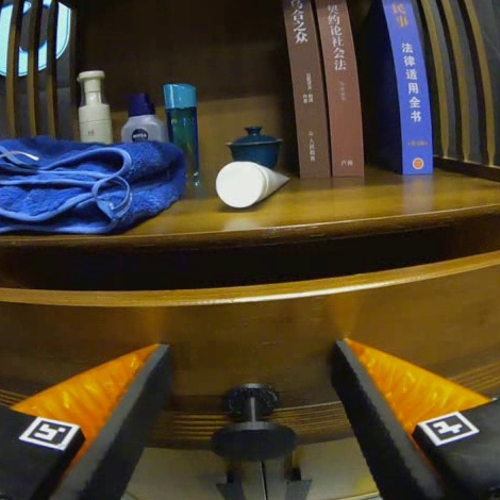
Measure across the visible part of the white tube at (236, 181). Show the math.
Real size ≈ 4.0 cm
Edge pixels: (218, 175), (268, 194)
Apparent size = √((268 - 218)² + (194 - 175)²) = 53 px
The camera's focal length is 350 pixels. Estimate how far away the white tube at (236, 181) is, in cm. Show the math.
Distance from the camera = focal length × real size / apparent size = 350 × 4.0 / 53 = 26.4 cm
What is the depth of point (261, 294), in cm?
13.4
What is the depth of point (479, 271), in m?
0.132
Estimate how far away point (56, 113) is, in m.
0.436
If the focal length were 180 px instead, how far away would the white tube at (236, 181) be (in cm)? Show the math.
Distance from the camera = focal length × real size / apparent size = 180 × 4.0 / 53 = 13.6 cm
